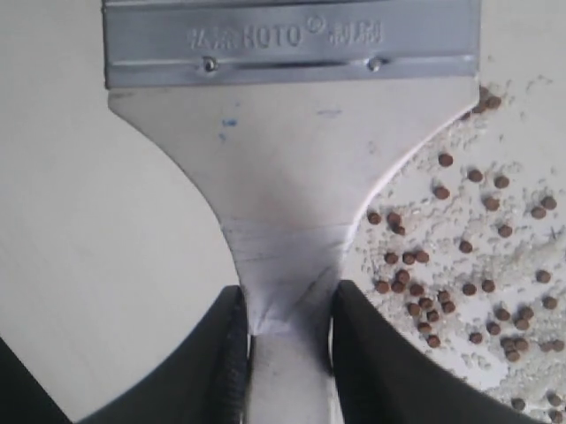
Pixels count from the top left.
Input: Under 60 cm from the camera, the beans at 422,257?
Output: Yes
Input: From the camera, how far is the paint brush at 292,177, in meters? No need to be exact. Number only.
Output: 0.11
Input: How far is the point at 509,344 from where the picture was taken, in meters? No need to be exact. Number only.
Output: 0.27
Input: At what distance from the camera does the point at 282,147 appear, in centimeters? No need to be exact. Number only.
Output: 10
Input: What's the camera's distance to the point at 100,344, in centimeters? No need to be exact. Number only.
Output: 27
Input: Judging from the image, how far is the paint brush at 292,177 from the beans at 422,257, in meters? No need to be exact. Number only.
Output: 0.18
